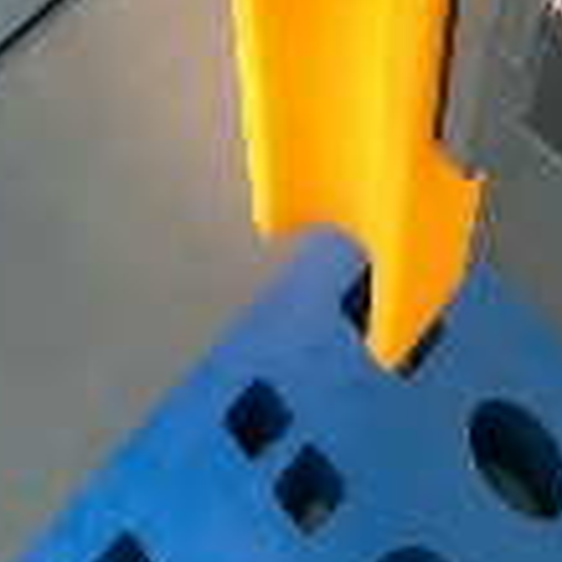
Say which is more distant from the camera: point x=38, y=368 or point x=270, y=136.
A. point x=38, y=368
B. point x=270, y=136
A
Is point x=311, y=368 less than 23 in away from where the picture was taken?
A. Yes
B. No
A
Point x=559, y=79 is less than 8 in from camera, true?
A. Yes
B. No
B
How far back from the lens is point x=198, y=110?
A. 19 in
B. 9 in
A
